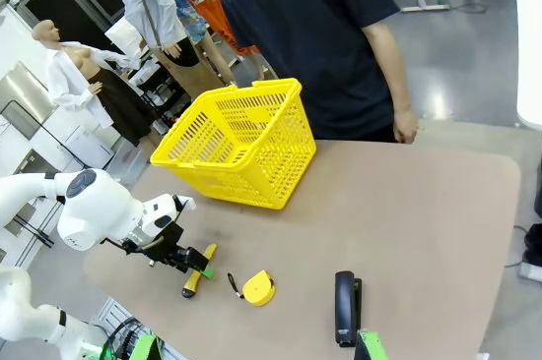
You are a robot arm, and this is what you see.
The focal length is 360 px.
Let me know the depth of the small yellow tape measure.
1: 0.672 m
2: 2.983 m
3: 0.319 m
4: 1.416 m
1
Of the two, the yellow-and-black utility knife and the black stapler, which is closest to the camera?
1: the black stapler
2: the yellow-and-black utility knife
1
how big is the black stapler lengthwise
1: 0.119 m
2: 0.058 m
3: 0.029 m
1
